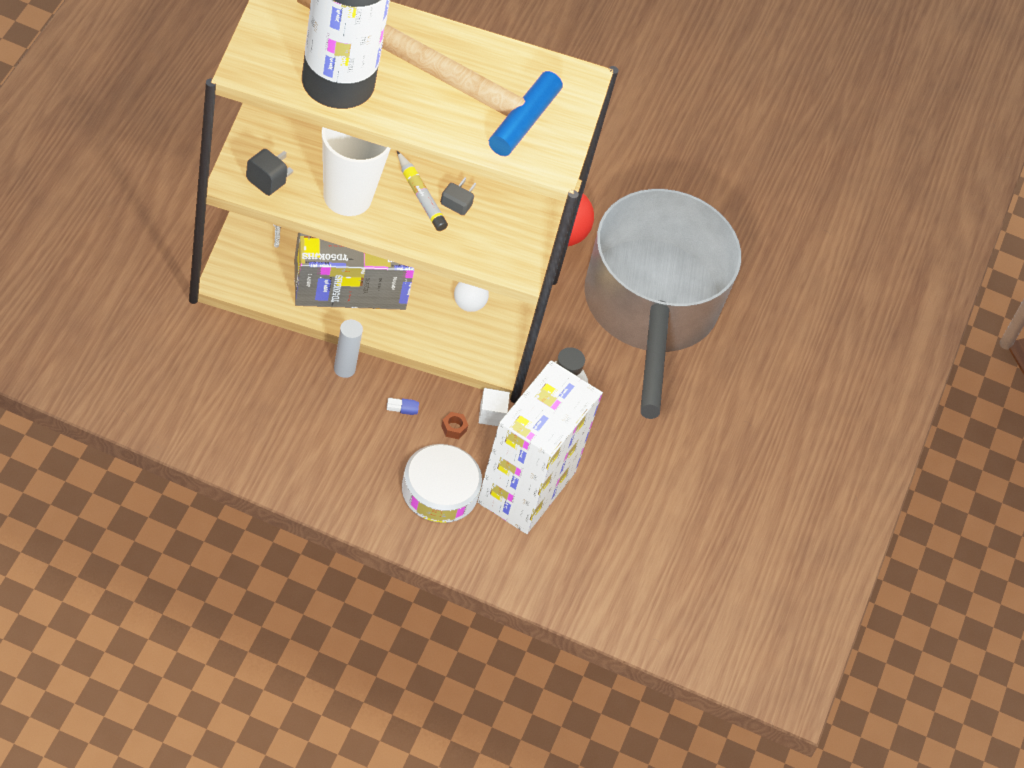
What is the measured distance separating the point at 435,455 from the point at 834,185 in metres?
0.689

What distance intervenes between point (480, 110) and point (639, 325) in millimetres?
405

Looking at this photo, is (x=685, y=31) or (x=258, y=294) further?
(x=685, y=31)

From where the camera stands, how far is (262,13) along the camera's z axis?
8.110ft

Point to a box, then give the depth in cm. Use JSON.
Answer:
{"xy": [538, 446], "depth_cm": 247.8}

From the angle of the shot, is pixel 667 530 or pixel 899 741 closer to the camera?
pixel 667 530

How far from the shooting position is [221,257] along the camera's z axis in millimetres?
2733

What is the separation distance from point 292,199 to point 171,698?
0.985 metres

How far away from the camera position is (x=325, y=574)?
3.433m

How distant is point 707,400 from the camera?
2746 millimetres

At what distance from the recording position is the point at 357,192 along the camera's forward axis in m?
2.528

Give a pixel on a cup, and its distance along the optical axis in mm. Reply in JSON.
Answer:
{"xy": [350, 171], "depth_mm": 2492}

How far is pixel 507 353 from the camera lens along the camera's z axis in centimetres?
272.0

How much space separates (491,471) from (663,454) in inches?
9.32

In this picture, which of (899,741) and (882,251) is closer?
(882,251)

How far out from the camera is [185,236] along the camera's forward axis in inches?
108.71

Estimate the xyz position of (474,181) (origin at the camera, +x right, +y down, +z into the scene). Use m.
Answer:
(-0.041, -0.224, 2.623)

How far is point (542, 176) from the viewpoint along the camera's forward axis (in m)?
2.407

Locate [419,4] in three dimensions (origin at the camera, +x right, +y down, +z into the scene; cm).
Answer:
(-11.8, -48.4, 302.8)
